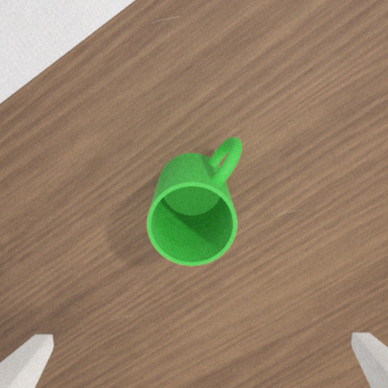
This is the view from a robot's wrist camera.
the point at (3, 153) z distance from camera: 386 millimeters
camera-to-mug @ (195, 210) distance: 402 millimeters
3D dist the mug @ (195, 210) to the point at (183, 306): 122 millimeters
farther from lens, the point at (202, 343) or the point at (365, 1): the point at (202, 343)
